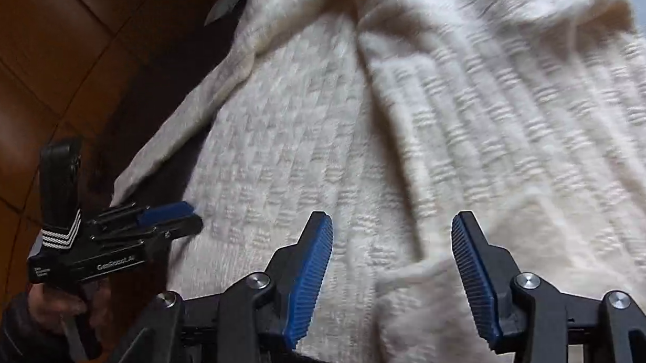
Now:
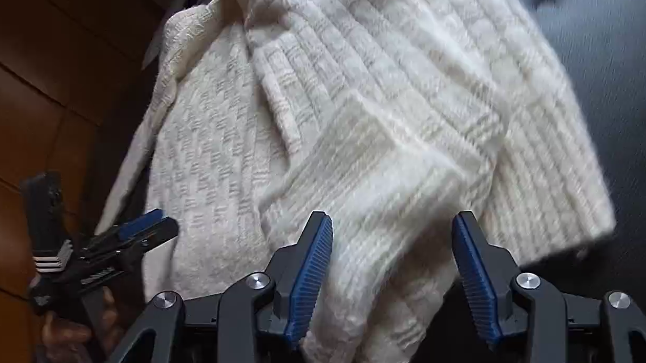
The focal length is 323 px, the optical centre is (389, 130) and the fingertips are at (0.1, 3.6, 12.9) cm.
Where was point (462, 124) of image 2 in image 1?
[638, 252]
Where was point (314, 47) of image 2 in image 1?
[462, 91]
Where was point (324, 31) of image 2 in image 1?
[475, 75]
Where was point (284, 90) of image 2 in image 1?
[417, 131]
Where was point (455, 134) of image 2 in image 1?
[630, 261]
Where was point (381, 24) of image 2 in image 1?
[548, 94]
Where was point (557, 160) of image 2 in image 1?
out of view
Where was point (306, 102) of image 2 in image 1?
[446, 157]
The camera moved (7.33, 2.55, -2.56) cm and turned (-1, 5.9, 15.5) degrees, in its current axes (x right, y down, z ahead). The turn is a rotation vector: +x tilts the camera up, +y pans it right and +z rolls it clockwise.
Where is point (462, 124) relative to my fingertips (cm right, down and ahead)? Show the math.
In image 1: (638, 252)
Lens distortion: too large to triangulate
Depth by eye ≈ 14.9 cm
Right of the camera = (x - centre x) · depth / focal length = (462 - 389) · 14.9 / 323 = 3.4 cm
Down from the camera = (y - centre y) · depth / focal length = (124 - 130) · 14.9 / 323 = -0.3 cm
From the fingertips = (right, down, depth) - fingertips = (3.4, -0.3, 14.9) - (0.1, 3.6, 12.9) = (3.3, -3.9, 2.0) cm
Would closing now pinch that exact spot? no
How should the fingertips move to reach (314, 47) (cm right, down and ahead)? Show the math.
In image 1: (462, 91)
Lens distortion: small
With the camera's turn undone = (462, 91) rotated by (1, -5.9, -15.5) degrees = (415, 73)
Parallax in x = 415 - 314 = 101 px
Pixels from centre = 415 - 389 = 26 px
Depth = (focal length · move right - pixels from centre · move ahead) / parallax = (323 · 7.33 - 26 · (-2.56)) / 101 = (2367.59 - (-66.56)) / 101 = 2434.15 / 101 = 24.1 cm
Right of the camera ≈ -5.9 cm
Down from the camera ≈ -6.5 cm
From the fingertips = (right, down, depth) - fingertips = (-5.9, -6.5, 24.1) - (0.1, 3.6, 12.9) = (-6.0, -10.1, 11.2) cm
Would closing now pinch that exact spot? no
